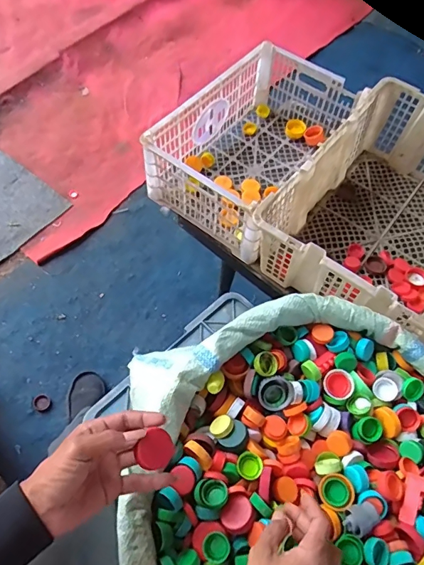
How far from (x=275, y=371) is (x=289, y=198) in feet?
1.028

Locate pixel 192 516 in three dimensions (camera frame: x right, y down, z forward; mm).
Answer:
(-23, 274, 494)

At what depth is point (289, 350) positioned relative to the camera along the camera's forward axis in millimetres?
608

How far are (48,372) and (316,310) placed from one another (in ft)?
2.850

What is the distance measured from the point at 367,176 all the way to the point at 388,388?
21.15 inches

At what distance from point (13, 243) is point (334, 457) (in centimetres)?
124.6

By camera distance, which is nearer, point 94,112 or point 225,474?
point 225,474

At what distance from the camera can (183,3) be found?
1.958 metres

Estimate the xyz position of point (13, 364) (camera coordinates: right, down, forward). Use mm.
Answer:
(-560, 232, 1196)

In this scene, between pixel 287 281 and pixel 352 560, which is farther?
pixel 287 281

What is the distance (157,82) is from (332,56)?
2.530ft

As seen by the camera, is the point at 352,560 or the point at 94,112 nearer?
the point at 352,560

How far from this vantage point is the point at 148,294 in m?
1.331

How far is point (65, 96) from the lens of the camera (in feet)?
5.616

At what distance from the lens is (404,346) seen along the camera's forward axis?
587mm

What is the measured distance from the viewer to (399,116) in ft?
2.918

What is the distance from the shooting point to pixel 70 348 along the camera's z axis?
1.223m

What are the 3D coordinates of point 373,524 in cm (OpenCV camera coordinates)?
(18.3, 27.3, 47.8)

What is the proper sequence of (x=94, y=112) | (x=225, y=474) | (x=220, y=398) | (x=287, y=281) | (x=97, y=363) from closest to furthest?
(x=225, y=474), (x=220, y=398), (x=287, y=281), (x=97, y=363), (x=94, y=112)

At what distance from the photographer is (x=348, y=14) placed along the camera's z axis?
6.444 ft

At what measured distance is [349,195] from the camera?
0.913 metres

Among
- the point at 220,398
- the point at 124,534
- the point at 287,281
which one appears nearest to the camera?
the point at 124,534

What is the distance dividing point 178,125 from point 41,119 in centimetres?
109.8
